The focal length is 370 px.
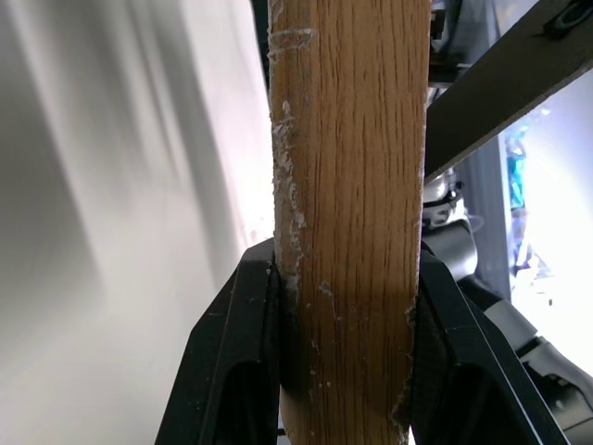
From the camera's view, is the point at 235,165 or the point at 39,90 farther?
the point at 235,165

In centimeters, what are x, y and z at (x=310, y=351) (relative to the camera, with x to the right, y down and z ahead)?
(0.3, 2.5, 7.1)

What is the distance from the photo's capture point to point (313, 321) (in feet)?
0.230

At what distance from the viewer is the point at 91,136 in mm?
162

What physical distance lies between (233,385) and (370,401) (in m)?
0.030

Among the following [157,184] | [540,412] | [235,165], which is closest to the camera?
[540,412]

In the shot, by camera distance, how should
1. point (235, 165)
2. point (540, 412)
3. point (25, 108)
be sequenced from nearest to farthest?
point (540, 412)
point (25, 108)
point (235, 165)

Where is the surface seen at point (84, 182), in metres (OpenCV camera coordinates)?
(-0.090, -0.018, 0.154)

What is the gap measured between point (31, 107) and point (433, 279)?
141 millimetres

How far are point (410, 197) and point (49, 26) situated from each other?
15.4cm

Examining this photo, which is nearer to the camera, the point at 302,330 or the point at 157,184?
the point at 302,330

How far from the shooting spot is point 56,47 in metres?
0.142

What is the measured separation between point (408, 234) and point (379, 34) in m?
0.036

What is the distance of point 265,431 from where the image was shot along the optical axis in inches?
2.55

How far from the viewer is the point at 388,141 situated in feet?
0.216

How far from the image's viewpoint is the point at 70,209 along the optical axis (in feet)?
0.474

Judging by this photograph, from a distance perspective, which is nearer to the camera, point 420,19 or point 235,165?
point 420,19

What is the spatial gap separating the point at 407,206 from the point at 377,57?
0.089ft

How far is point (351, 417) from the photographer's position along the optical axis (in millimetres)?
73

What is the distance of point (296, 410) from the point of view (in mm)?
77

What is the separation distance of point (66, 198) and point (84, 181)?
0.048ft

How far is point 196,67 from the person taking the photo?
1.054 ft

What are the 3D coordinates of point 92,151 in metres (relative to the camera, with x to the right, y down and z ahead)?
(-0.091, -0.032, 0.162)
